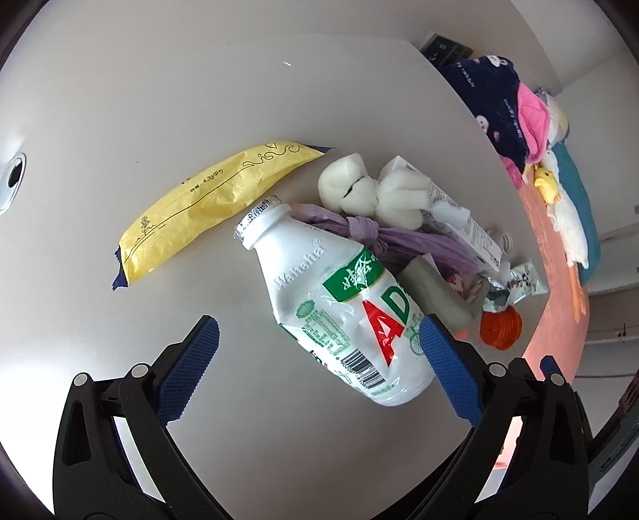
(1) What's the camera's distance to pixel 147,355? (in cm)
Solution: Its depth is about 11.4 centimetres.
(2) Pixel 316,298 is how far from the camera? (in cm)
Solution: Somewhere near 11.1 centimetres.
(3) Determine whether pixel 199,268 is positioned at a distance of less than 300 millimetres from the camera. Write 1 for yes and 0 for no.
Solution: 1
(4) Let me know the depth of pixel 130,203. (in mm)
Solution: 127 millimetres or so.
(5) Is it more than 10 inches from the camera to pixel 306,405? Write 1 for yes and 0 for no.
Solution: 0
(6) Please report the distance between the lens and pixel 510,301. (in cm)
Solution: 20.9 centimetres or so.
